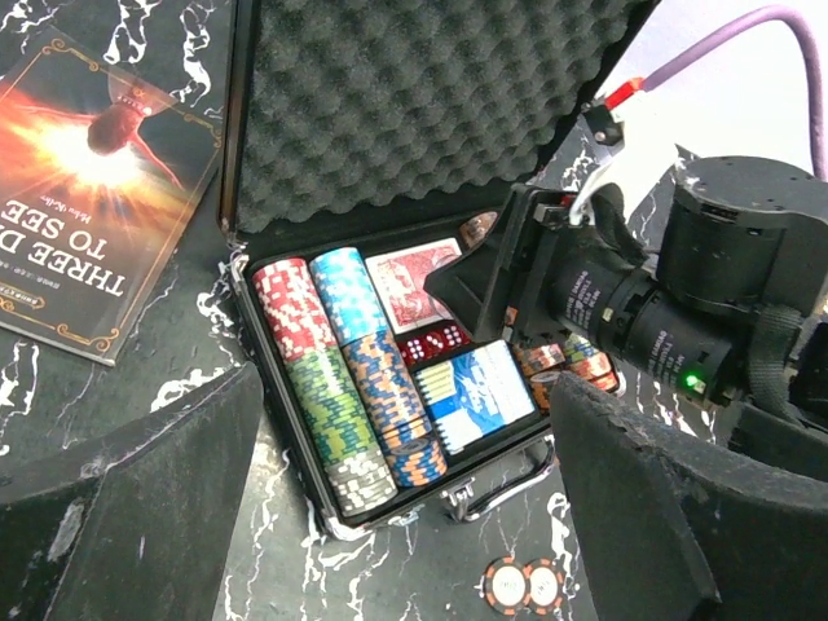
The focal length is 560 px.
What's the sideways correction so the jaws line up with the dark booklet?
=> Approximately 24.3 cm to the left.
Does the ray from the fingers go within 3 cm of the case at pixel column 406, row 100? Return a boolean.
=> false
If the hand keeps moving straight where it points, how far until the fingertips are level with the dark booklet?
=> Something like 18.8 cm.
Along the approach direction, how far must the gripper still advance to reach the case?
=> 25.7 cm more.
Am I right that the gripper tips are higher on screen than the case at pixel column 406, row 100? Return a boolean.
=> False.
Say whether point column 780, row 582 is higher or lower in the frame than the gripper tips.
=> In the frame, point column 780, row 582 appears lower than the gripper tips.
